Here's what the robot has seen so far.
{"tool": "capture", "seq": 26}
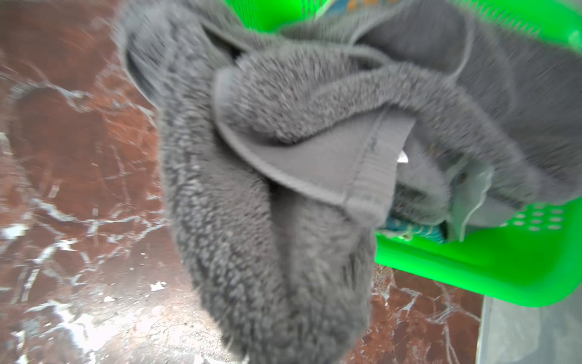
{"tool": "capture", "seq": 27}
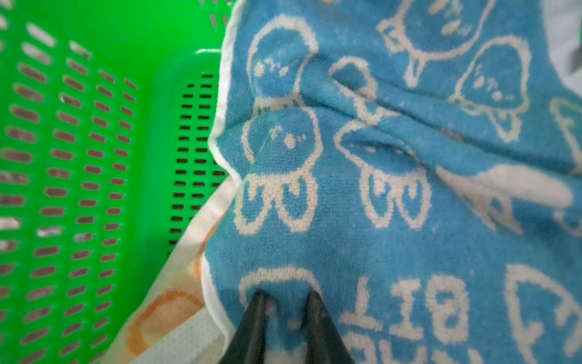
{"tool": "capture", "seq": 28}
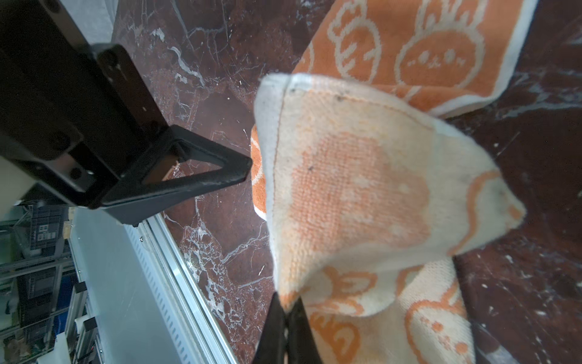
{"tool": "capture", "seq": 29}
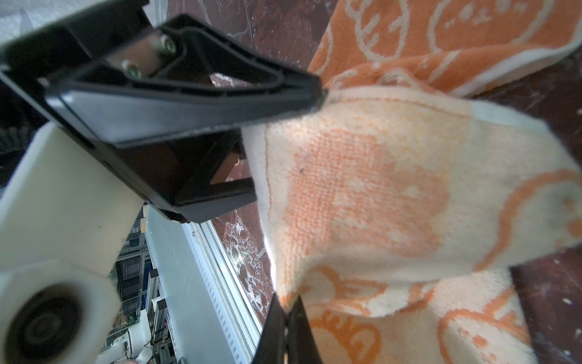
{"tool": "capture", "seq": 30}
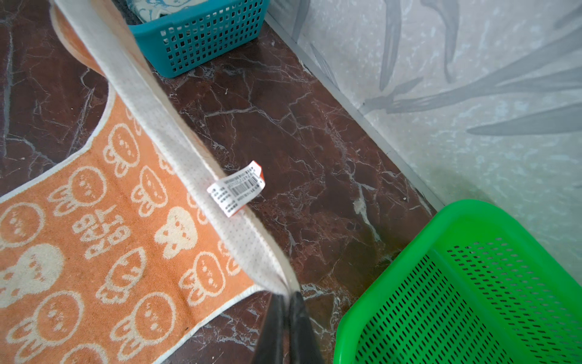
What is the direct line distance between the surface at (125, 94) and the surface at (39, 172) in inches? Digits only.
11.2
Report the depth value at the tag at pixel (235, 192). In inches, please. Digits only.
4.3
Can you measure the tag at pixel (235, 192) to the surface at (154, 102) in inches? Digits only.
2.4
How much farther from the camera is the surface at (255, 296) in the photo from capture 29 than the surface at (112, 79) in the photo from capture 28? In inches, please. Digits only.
7.4
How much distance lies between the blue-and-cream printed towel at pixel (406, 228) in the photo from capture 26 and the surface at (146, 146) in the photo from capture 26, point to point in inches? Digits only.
11.5
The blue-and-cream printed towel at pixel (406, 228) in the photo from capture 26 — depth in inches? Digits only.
7.8
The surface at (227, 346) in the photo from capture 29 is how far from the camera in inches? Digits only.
14.9
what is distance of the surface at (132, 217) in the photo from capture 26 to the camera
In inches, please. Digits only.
9.2
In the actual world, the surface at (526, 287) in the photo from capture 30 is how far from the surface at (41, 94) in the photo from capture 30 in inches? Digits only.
26.9
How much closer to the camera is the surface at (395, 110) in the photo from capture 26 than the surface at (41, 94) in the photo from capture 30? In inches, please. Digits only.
7.5
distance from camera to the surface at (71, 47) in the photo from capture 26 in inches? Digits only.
9.4
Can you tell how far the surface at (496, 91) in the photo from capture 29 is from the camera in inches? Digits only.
4.4
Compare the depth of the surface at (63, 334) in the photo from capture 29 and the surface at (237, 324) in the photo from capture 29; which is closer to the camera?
surface at (63, 334) in the photo from capture 29
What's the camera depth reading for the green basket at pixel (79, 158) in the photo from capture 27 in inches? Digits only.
3.6
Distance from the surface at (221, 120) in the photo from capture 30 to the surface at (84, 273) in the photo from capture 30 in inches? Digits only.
9.7
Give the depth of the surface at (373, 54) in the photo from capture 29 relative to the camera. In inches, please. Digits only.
6.0
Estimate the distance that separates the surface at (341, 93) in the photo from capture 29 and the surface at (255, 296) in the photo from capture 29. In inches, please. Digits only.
11.8
